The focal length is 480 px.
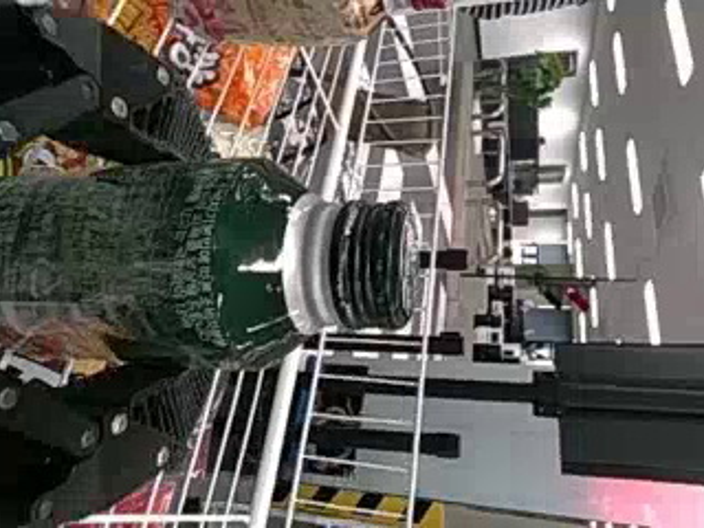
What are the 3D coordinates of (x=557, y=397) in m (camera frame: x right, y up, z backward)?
(0.487, -0.316, -1.097)

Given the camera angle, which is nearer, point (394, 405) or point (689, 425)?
point (689, 425)

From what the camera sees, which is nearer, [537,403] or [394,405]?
[537,403]

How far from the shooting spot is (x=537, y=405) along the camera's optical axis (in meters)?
1.113

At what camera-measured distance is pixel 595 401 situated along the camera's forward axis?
42.68 inches

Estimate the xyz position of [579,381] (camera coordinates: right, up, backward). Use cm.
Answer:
(55.2, -28.6, -111.8)

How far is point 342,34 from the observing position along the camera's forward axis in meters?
0.234

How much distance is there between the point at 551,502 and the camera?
1.684 m

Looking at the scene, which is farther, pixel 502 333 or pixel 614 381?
pixel 502 333

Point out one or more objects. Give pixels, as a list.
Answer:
- black-capped dark green plastic bottle (254,236)

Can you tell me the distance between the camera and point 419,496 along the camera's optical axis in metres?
1.817

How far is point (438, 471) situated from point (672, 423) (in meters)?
0.983

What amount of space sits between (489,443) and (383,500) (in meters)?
0.464

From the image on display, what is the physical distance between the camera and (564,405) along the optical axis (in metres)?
1.096

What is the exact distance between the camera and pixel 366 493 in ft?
6.092

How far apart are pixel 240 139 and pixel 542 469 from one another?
176.6cm

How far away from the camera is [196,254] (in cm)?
12.5

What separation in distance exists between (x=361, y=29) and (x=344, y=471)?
196.0 centimetres
